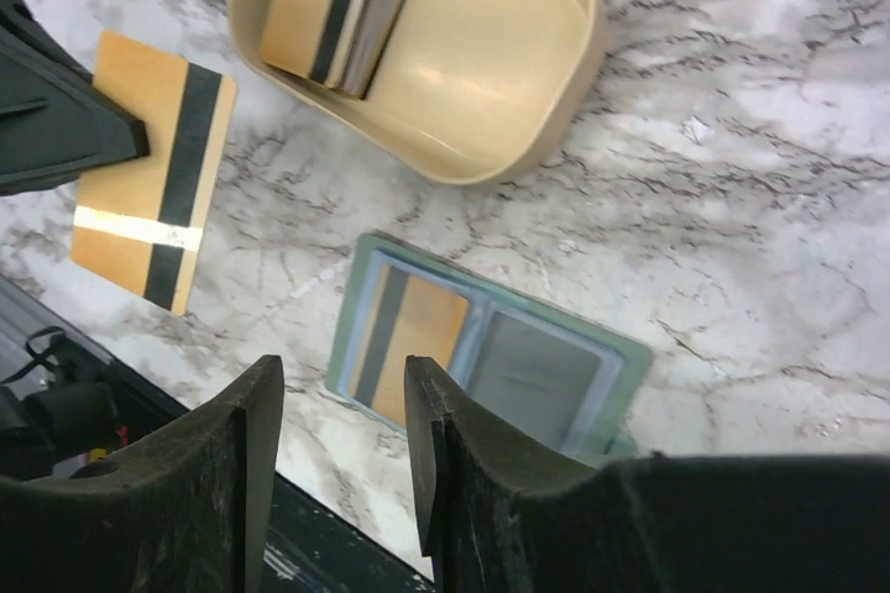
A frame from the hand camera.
[request] If the robot pushed the tan-brown credit card at <414, 321> sideways toward the tan credit card at <145, 197>, would it push to the left or right, as seen by the camera?
[reply] Left.
[request] Would the tan-brown credit card at <414, 321> have to shift left in the image to move horizontally toward the tan credit card at <145, 197>?
[reply] Yes.
